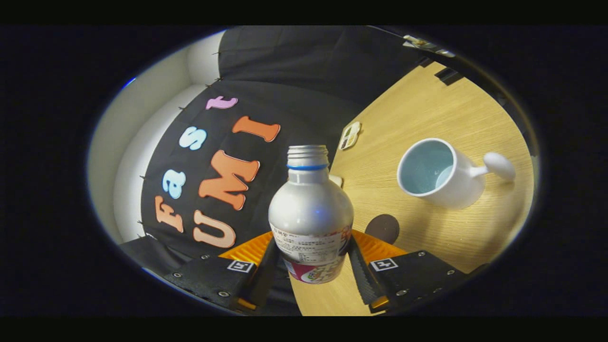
Q: Tell me the distance from the viewpoint to the dark round coaster @ (383,226).
A: 21.5 centimeters
Q: I'm about to grab the bottle @ (311,205). How wide is it?
A: 5.8 centimeters
